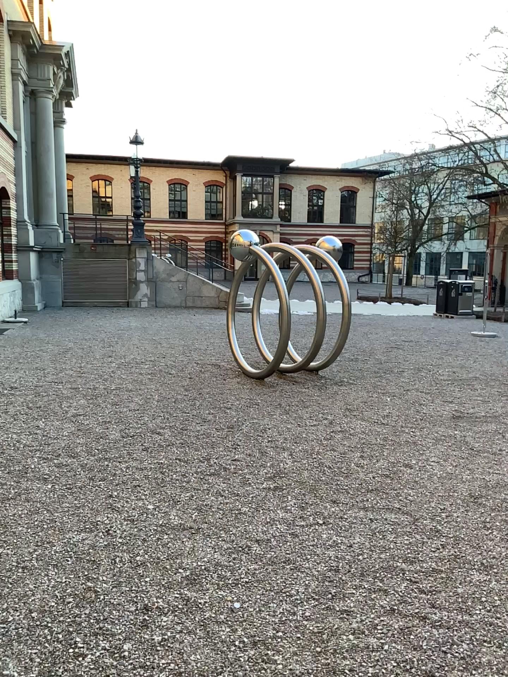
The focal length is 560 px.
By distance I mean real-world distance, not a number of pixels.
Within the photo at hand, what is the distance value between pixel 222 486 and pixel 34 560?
144cm

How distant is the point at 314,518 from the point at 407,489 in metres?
0.89

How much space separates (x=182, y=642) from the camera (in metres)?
2.43

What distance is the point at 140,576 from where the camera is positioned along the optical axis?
9.56 ft

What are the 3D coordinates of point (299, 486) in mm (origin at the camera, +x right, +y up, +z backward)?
(343, -1158, -4168)

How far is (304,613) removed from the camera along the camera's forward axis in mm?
2656

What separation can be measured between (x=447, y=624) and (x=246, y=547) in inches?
45.4

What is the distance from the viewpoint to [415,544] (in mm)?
3340

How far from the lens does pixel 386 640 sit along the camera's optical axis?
2.47 m

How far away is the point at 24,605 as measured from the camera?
266 centimetres

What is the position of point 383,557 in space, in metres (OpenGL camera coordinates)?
(0.74, -1.29, -3.18)

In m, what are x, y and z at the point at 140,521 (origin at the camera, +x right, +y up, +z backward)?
(-0.71, -1.20, -3.53)

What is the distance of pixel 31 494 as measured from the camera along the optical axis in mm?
3885

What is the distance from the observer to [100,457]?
457 cm

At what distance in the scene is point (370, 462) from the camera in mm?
4645
